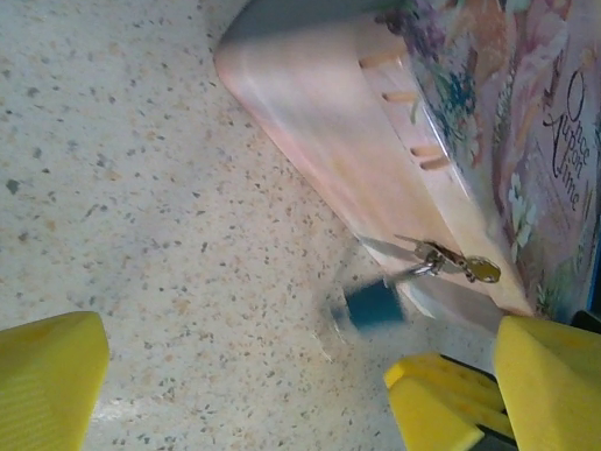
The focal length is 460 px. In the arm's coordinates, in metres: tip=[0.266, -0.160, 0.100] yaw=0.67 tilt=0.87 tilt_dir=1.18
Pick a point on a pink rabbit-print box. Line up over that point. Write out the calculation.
Pink rabbit-print box: at (447, 110)
Spot straight below the gripper: (112, 252)
Offset right in the picture: about 0.068 m
Offset up in the picture: about 0.048 m
Picture right, in the arm's axes = (cos(yaw), sin(yaw)) = (cos(0.67), sin(0.67)) = (0.784, 0.621)
Picture up, in the arm's axes = (-sin(yaw), cos(yaw)) = (-0.621, 0.784)
Move = offset right * picture right + offset up * picture up = 0.068 * (0.784, 0.621) + 0.048 * (-0.621, 0.784) = (0.024, 0.080) m
New position = tip + move = (0.266, -0.160) + (0.024, 0.080) = (0.290, -0.080) m
Distance to move = sqrt(0.024^2 + 0.080^2) = 0.084 m
Lined up before moving (within 0.02 m)? 0.084 >= 0.02, so no
